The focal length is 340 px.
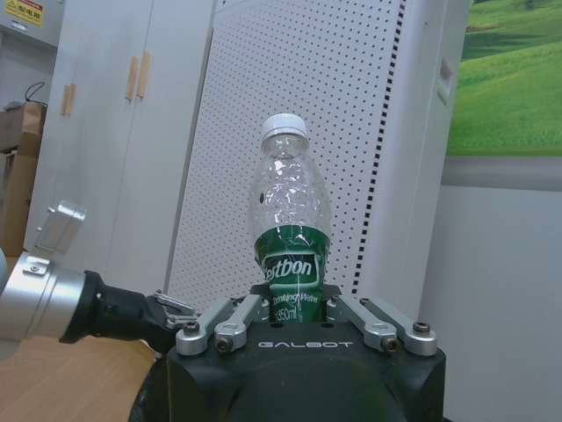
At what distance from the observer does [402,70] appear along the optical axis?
55.5cm

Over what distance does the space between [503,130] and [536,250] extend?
318mm

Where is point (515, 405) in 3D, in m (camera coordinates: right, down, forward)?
(0.573, 0.460, 0.821)

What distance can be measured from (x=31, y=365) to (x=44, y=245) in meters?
0.882

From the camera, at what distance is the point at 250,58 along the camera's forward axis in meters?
0.780

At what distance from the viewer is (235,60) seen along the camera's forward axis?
2.667ft

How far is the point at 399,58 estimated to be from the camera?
0.555m

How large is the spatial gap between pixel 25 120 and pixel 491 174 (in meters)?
2.266

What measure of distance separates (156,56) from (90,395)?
1.040 meters

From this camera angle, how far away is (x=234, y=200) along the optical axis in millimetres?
762

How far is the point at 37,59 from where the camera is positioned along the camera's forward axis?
2.282 m

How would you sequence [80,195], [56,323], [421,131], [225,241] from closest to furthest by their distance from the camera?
[56,323], [421,131], [225,241], [80,195]

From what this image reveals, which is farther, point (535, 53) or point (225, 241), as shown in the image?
point (535, 53)

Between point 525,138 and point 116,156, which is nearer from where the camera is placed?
point 525,138

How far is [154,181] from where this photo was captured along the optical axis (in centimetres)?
107.6

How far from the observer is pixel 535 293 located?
81.9 centimetres

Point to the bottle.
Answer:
[290, 238]

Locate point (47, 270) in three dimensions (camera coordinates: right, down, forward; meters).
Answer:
(-0.202, 0.049, 0.302)
